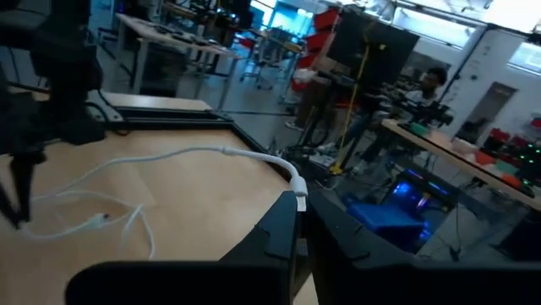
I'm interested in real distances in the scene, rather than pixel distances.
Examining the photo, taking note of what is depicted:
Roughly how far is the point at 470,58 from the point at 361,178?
3.011m

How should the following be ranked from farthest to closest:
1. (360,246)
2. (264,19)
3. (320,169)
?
(264,19) > (320,169) > (360,246)

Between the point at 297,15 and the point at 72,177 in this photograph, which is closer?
the point at 72,177

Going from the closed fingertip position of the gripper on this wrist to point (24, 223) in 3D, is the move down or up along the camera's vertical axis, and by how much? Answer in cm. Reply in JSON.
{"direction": "down", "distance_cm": 5.5}

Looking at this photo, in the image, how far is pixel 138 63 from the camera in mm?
2729

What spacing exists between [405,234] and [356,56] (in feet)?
5.575

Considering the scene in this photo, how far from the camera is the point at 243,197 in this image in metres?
0.521

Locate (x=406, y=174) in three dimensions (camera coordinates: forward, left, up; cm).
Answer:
(247.5, -121.8, -18.2)

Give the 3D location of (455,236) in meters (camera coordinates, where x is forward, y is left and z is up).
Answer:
(2.318, -1.570, -0.709)

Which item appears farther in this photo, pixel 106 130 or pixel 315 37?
pixel 315 37

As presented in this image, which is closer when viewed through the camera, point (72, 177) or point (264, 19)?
point (72, 177)

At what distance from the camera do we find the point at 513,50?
3963 millimetres

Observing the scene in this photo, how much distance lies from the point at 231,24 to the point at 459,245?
4.030 m

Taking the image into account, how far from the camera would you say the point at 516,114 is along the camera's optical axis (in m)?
3.992

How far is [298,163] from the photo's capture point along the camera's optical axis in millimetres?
3003

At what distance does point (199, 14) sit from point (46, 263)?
4348mm

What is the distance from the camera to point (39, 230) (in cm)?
31.5

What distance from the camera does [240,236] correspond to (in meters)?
0.426

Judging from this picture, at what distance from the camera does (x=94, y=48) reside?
46.4 cm

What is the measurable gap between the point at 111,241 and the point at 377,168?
2940 millimetres

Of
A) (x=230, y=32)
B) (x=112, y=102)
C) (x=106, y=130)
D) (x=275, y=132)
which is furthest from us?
(x=230, y=32)

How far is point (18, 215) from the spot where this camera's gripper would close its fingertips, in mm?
329

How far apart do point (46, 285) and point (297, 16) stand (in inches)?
216.01

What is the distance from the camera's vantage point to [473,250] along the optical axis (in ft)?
7.705

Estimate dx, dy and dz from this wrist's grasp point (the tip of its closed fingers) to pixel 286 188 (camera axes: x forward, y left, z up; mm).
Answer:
(500, -22, -58)

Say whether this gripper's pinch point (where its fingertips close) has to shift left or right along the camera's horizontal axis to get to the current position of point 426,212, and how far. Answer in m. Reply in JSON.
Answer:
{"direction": "right", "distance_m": 1.271}

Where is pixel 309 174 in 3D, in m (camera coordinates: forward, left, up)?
(2.859, -0.389, -0.208)
